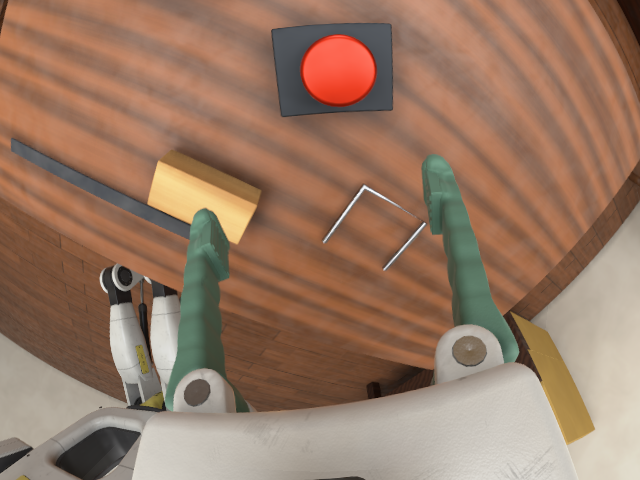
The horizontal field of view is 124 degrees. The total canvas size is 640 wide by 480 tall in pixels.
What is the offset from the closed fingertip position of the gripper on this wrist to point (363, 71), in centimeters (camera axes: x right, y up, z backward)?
(3.1, 9.8, -1.0)

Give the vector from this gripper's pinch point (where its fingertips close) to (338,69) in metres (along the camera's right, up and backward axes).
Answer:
(0.013, 0.098, -0.009)

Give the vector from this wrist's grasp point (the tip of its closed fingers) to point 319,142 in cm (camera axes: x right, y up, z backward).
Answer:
(0.0, 8.2, -13.1)

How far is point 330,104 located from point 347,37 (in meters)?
0.05

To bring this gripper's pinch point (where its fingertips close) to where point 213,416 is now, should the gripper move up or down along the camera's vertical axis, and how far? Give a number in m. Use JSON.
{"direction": "down", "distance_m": 0.064}

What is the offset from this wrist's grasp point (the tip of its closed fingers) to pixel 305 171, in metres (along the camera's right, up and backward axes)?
(-0.016, 0.054, -0.150)

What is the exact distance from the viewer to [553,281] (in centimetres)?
162.4

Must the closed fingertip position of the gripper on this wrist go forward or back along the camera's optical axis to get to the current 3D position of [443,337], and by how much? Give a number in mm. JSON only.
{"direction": "back", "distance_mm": 105}

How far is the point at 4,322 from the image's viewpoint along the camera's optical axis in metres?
1.92

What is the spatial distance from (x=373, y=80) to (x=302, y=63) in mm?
52

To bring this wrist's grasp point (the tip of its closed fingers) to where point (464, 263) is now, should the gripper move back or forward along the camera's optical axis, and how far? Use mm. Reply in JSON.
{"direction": "back", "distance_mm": 82}

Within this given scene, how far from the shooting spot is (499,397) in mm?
45

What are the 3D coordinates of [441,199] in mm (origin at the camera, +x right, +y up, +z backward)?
(57, 19, -131)

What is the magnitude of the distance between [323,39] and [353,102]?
5.2 centimetres

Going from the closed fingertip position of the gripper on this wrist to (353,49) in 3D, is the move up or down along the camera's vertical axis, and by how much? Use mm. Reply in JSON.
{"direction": "up", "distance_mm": 111}

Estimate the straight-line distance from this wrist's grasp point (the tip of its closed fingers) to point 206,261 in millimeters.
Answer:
74

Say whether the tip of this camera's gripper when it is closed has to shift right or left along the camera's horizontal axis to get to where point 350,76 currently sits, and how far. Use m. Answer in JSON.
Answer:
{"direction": "right", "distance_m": 0.022}

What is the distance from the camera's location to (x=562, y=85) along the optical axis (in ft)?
0.82

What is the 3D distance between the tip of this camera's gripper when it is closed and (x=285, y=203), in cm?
18.0

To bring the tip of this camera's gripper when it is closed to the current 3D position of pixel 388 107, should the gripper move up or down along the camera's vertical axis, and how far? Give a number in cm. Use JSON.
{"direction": "up", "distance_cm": 9.4}
